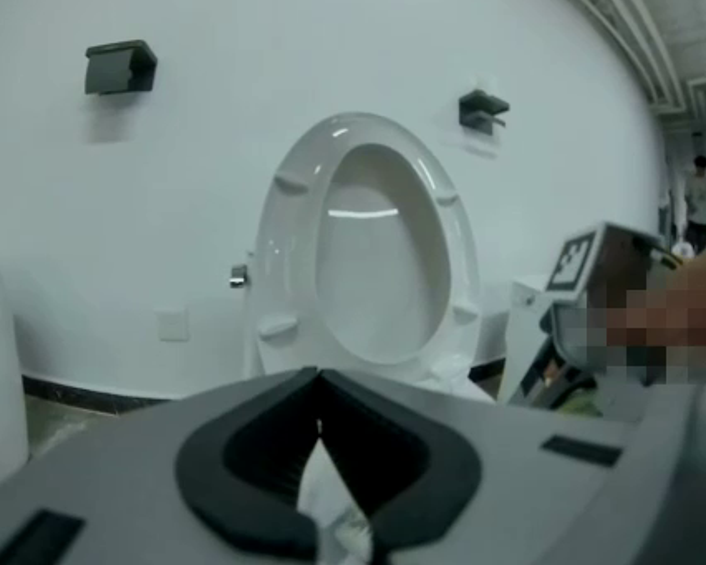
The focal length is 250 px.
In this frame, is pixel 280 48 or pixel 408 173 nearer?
pixel 408 173

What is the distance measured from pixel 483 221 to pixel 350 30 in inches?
30.48

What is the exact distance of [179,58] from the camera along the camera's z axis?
40.2cm

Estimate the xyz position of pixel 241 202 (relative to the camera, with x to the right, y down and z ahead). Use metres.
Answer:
(-0.283, -0.202, 0.571)

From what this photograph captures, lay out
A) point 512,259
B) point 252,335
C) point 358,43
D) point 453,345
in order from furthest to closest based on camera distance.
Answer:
point 512,259
point 358,43
point 453,345
point 252,335

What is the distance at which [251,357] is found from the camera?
31.3 centimetres

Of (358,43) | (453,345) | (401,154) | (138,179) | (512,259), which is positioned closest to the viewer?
(401,154)

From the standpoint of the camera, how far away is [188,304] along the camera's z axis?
0.588m

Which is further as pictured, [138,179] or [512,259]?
[512,259]

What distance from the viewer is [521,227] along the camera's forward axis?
0.949 metres

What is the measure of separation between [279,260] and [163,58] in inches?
27.33

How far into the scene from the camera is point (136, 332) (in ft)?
1.815

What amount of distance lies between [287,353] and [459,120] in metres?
0.894

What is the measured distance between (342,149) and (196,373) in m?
0.728

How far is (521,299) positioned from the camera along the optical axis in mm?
775

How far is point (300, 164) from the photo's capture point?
30.2cm

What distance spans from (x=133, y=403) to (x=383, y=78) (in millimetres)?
1306

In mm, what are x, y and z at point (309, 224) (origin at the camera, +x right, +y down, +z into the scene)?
(-54, -73, 303)

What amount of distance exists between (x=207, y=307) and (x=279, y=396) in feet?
2.107

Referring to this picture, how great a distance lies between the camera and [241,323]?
2.143 feet

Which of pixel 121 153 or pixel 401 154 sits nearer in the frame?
pixel 401 154

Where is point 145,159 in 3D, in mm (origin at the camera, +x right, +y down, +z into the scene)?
(-521, -307, 452)

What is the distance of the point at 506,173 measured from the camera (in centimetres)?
85.9
